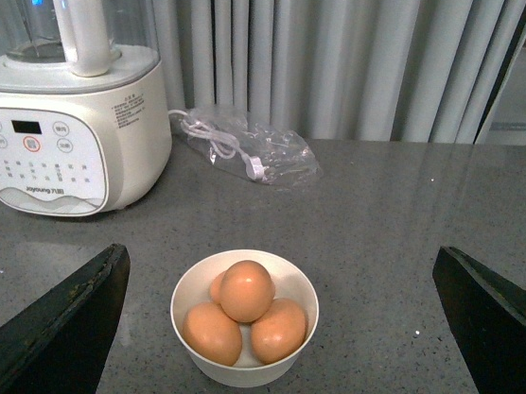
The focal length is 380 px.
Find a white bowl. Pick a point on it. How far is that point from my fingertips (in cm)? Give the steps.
Where the fingertips would meet: at (274, 256), depth ≈ 10.0 cm
White bowl: at (240, 374), depth ≈ 26.3 cm
Ahead = object depth - fingertip depth = 26.3 - 10.0 = 16.3 cm
Right of the fingertips ≈ -1.1 cm
Down from the fingertips ≈ 12.0 cm
Distance = sqrt(ahead^2 + right^2 + down^2) = sqrt(16.3^2 + (-1.1)^2 + 12.0^2) = 20.3 cm
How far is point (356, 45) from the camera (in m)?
0.613
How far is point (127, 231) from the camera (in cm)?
44.7
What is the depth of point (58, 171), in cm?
40.3
